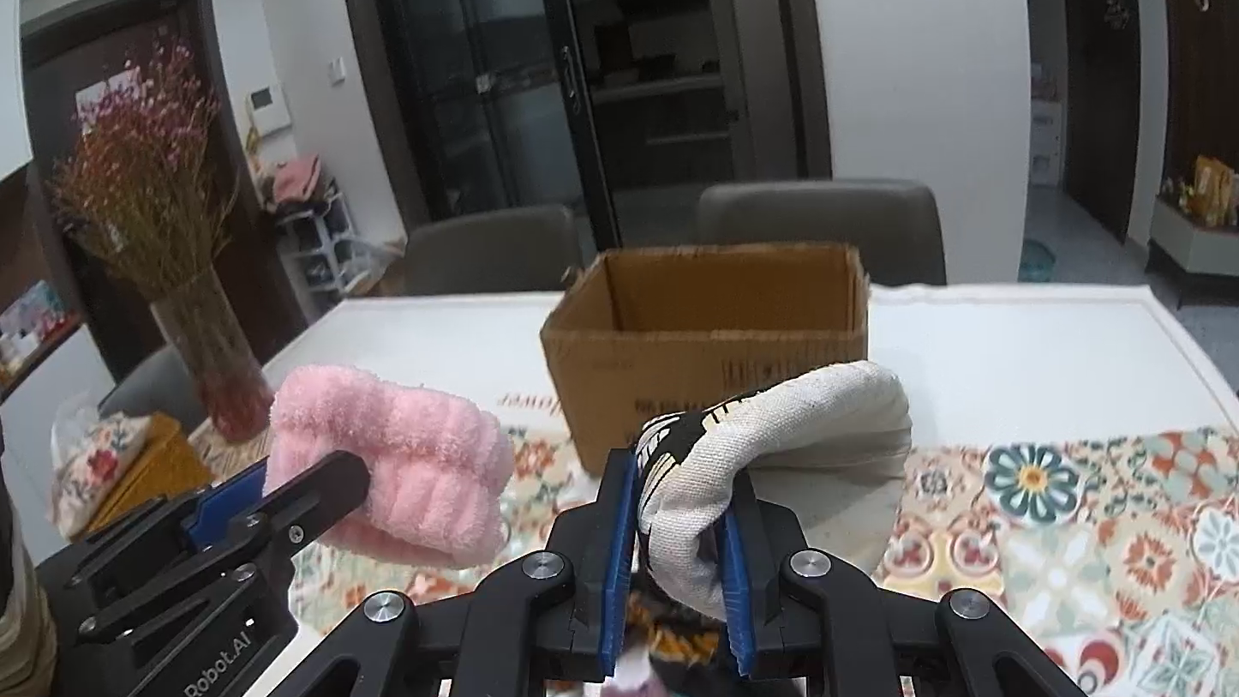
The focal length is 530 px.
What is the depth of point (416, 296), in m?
0.902
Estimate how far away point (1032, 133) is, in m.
2.700
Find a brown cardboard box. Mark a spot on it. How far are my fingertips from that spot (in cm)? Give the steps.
Where the fingertips would meet: pixel (677, 470), depth ≈ 12.9 cm
Brown cardboard box: pixel (638, 363), depth ≈ 36.3 cm
Ahead = object depth - fingertip depth = 36.3 - 12.9 = 23.4 cm
Right of the fingertips ≈ -2.5 cm
Down from the fingertips ≈ -1.0 cm
Straight-line distance = √(ahead² + right² + down²) = √(23.4² + (-2.5)² + (-1.0)²) = 23.6 cm
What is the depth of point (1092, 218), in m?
2.408
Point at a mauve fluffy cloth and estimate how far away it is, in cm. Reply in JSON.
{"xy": [439, 459], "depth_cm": 15.2}
